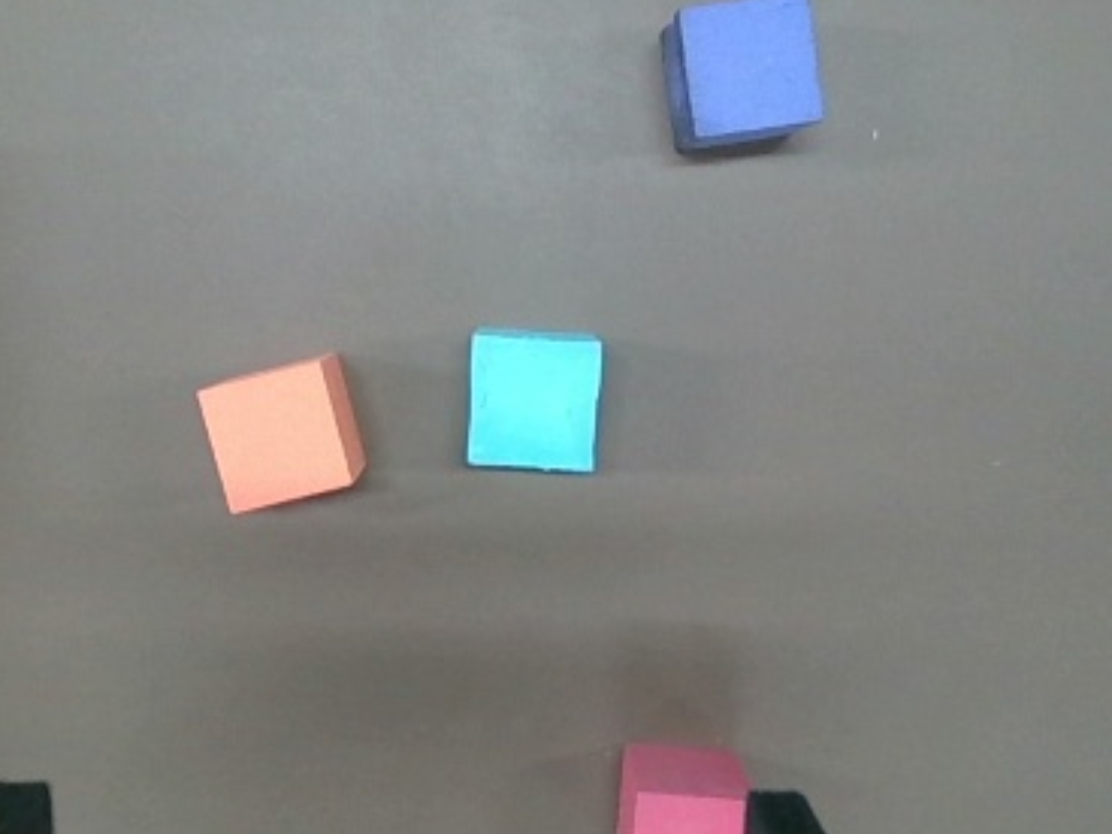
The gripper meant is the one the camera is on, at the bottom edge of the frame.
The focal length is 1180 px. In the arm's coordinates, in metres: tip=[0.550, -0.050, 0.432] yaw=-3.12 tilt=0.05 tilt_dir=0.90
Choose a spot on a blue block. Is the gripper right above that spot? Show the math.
Blue block: at (533, 382)
Spot straight below the gripper: (481, 405)
Gap right in the picture ≈ 0.024 m
Gap up in the picture ≈ 0.010 m
Picture right, in the arm's axes = (cos(yaw), sin(yaw)) = (cos(-3.12), sin(-3.12)) = (-1.000, -0.022)
Picture up, in the arm's axes = (-sin(yaw), cos(yaw)) = (0.022, -1.000)
Move = gap right × picture right + gap up × picture up = 0.024 × (-1.000, -0.022) + 0.010 × (0.022, -1.000) = (-0.024, -0.011) m
Target = tip + move = (0.550, -0.050) + (-0.024, -0.011) = (0.526, -0.061) m
Length of the move = √((-0.024)² + (-0.011)²) = 0.026 m
Lined up (within 0.02 m)? 0.026 ≥ 0.02, so no
